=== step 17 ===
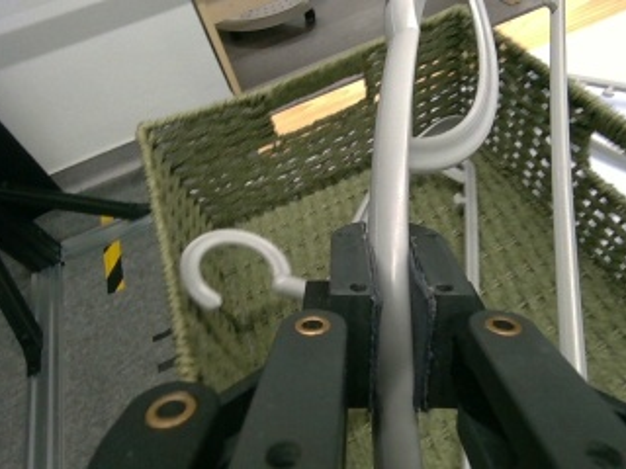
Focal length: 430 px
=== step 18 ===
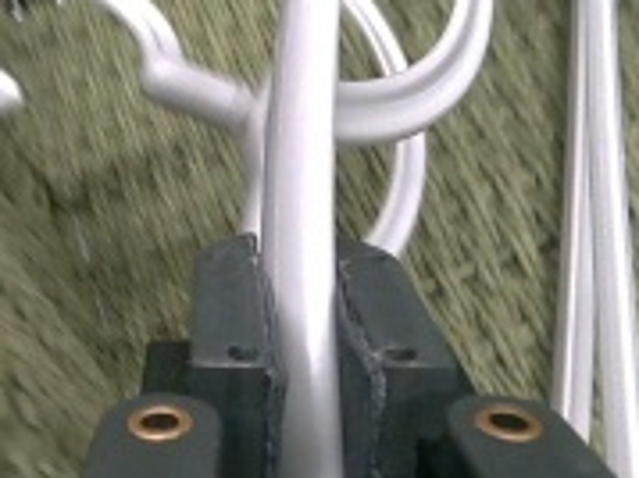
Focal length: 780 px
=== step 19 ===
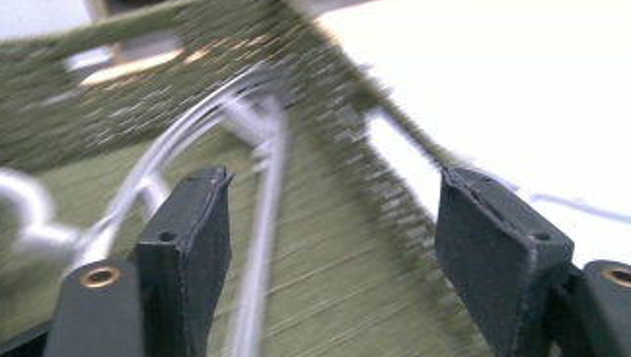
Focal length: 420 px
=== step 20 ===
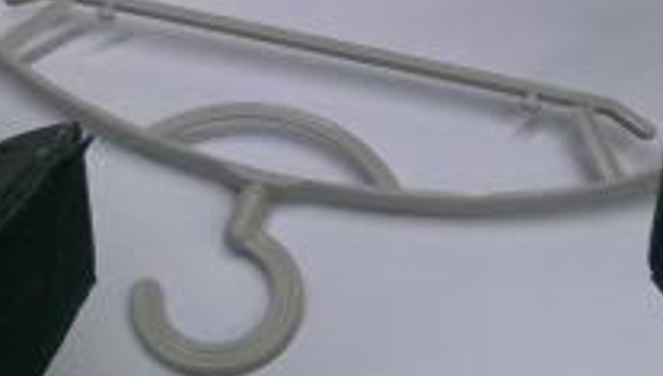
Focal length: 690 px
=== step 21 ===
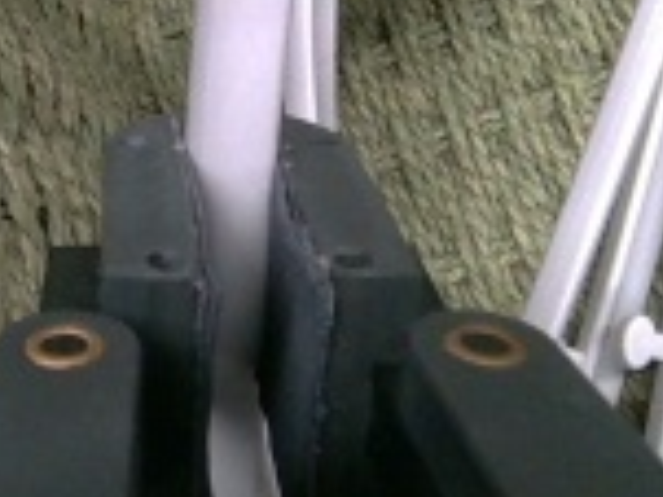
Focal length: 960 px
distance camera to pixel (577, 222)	8 inches
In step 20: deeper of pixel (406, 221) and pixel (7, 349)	pixel (406, 221)
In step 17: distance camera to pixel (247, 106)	12 inches
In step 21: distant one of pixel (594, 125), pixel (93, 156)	pixel (594, 125)
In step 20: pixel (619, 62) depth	16 inches
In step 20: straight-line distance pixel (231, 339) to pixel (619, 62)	11 inches
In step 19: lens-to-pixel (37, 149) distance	13 inches
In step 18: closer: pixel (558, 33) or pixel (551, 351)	pixel (551, 351)
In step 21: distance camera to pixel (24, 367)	3 inches
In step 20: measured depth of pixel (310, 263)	11 inches
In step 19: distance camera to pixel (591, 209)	13 inches
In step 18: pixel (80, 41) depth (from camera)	11 inches
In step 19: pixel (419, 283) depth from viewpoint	11 inches
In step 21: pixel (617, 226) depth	8 inches
